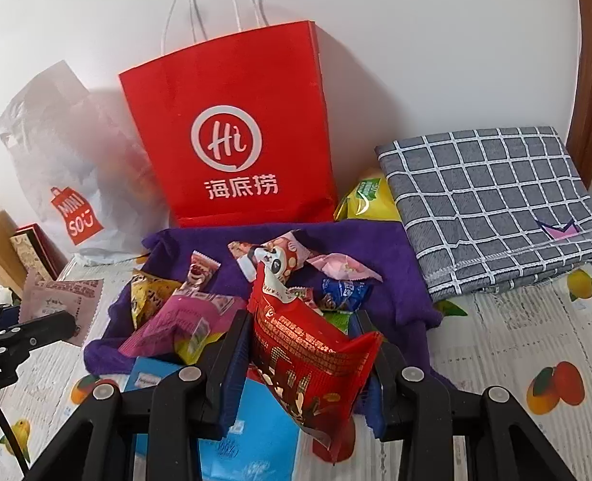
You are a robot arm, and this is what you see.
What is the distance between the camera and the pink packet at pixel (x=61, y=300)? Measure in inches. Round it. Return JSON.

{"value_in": 6}

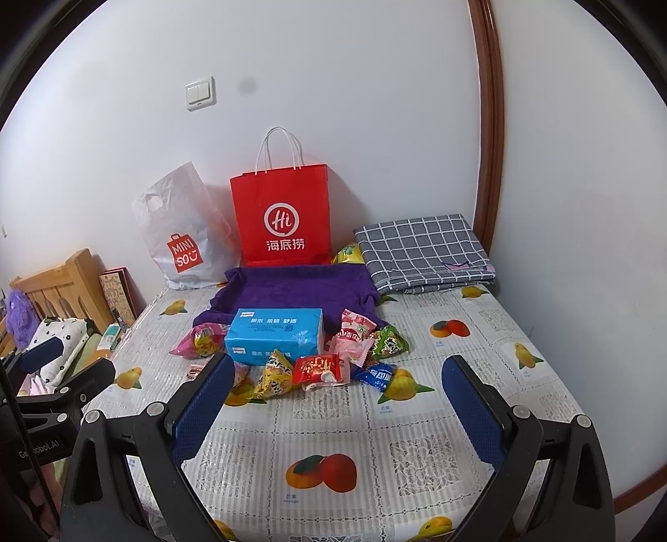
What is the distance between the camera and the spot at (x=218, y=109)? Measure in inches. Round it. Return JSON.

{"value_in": 20}

